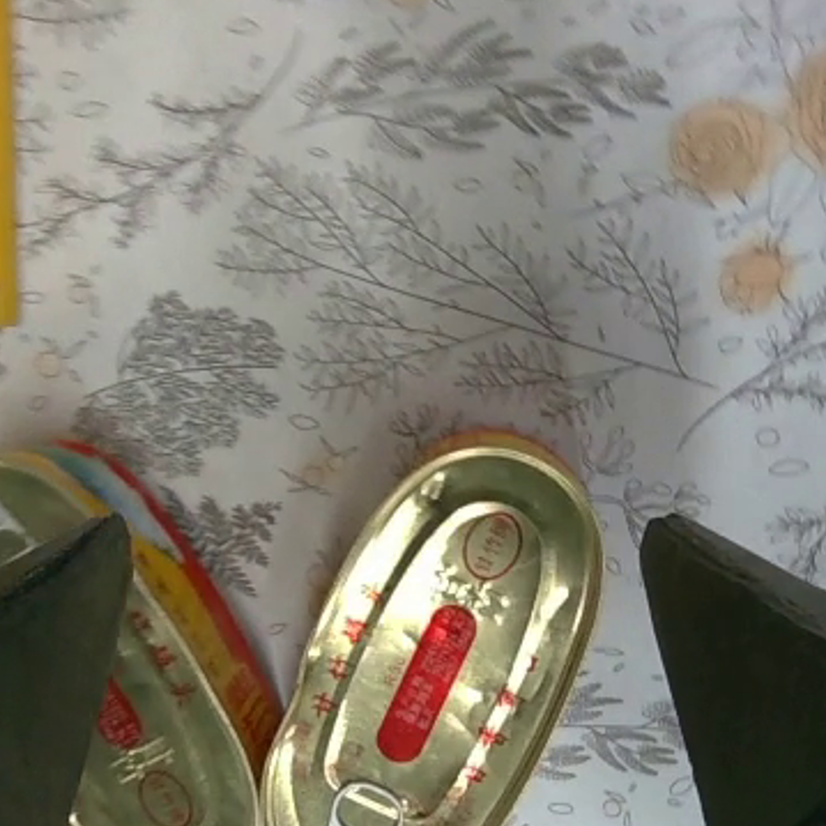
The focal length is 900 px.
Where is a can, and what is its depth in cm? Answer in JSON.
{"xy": [447, 645], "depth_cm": 24.9}
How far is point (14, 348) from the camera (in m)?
0.298
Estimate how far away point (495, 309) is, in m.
0.275
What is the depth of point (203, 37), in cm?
27.7
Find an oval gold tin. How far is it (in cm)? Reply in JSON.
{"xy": [162, 820], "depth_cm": 26.8}
